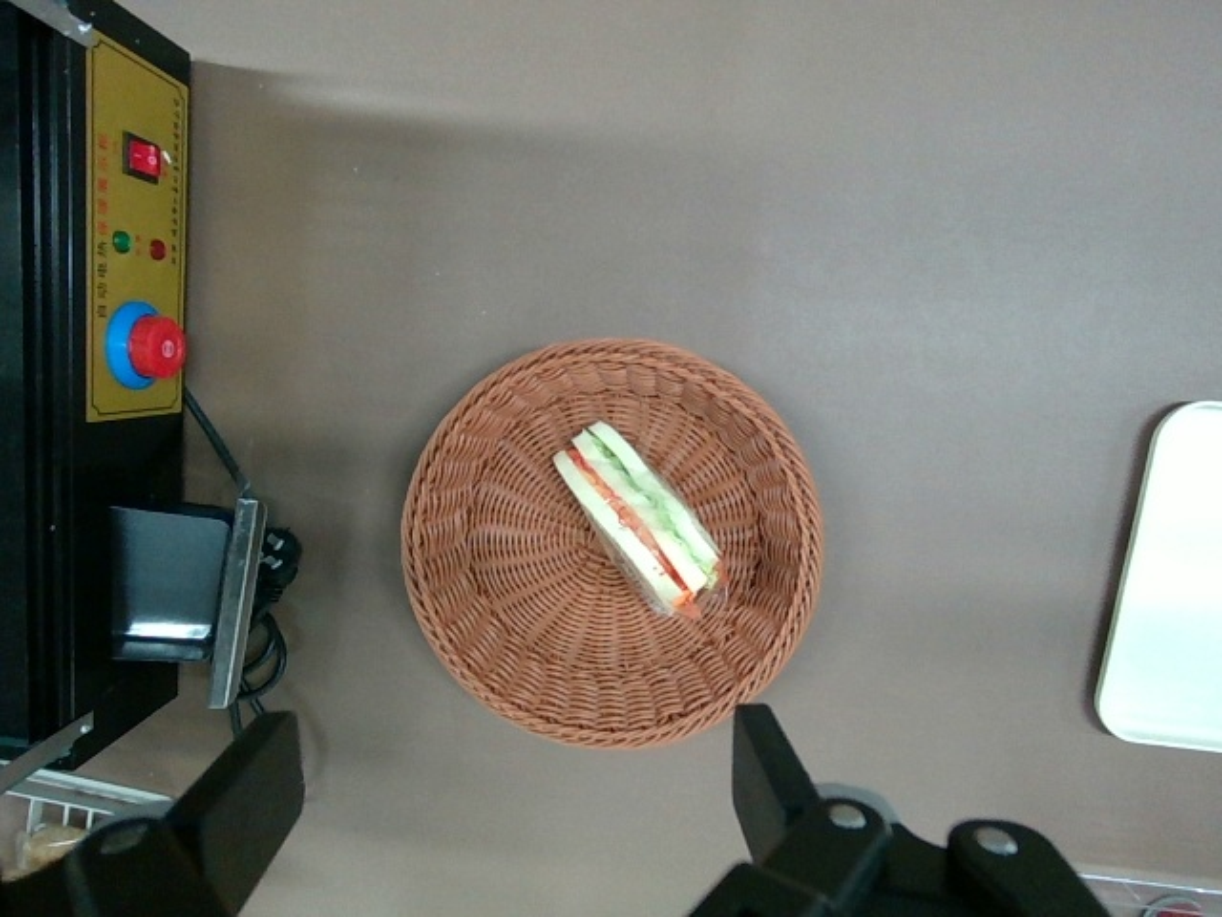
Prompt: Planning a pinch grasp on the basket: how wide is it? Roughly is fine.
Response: Somewhere near 29 cm.

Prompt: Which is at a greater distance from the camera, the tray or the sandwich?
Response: The tray is further away.

